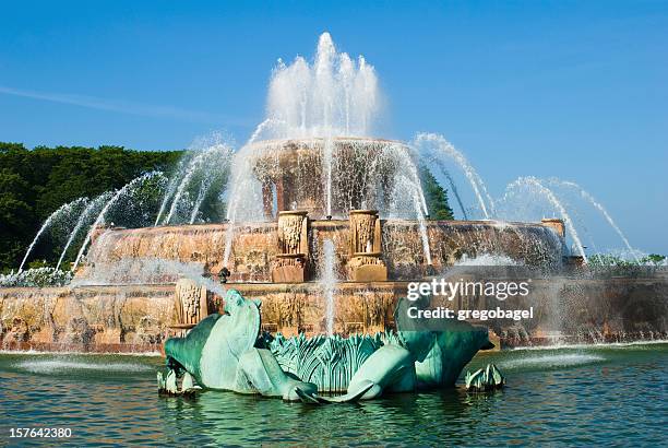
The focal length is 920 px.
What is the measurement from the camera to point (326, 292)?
719 inches

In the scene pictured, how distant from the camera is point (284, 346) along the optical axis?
11.8 m

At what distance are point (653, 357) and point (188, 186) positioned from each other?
3992 centimetres

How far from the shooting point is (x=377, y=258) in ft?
68.6

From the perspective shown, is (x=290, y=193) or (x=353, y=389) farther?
(x=290, y=193)

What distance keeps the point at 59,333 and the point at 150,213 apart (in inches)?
1305

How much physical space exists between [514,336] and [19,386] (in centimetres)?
1007

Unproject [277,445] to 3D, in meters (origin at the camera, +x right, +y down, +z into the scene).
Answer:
(-0.54, 2.11, 8.79)

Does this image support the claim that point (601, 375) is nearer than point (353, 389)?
No

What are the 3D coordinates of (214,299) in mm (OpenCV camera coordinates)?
(-2329, 1478, 17938)

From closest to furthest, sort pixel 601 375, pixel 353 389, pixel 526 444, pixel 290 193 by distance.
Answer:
pixel 526 444, pixel 353 389, pixel 601 375, pixel 290 193

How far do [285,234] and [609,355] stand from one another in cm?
796

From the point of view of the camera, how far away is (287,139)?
92.5 ft

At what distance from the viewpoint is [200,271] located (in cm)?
2184

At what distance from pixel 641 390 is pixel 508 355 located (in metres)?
5.09

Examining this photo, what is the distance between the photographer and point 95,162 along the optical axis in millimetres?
56406

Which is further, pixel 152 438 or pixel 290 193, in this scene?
pixel 290 193

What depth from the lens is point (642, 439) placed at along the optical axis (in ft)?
29.7

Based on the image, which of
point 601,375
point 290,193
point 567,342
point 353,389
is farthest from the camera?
point 290,193

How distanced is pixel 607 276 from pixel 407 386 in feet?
36.3

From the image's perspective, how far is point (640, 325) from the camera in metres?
20.9

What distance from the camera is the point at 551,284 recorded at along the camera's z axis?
19438 mm

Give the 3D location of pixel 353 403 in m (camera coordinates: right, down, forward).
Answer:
(0.23, 2.12, 10.89)
